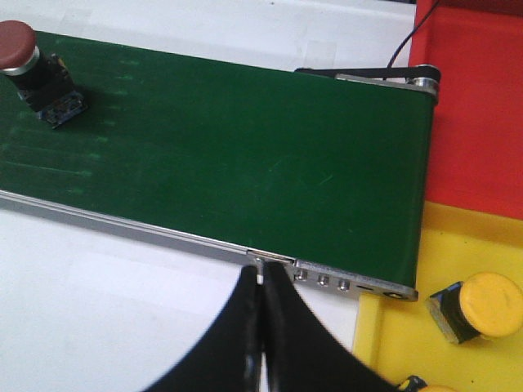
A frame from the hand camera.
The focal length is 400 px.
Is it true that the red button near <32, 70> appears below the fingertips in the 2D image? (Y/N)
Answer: N
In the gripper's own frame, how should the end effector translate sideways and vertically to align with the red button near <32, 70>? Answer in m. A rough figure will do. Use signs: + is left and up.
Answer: 0.15, 0.05
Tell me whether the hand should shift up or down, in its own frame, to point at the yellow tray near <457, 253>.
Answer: down
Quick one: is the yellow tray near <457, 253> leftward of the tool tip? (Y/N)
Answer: N
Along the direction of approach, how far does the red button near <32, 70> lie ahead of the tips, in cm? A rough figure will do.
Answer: 18
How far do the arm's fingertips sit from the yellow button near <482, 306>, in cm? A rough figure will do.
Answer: 19
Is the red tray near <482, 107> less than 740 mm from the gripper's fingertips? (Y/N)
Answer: Y
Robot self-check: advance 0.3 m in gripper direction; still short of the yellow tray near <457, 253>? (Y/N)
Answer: N
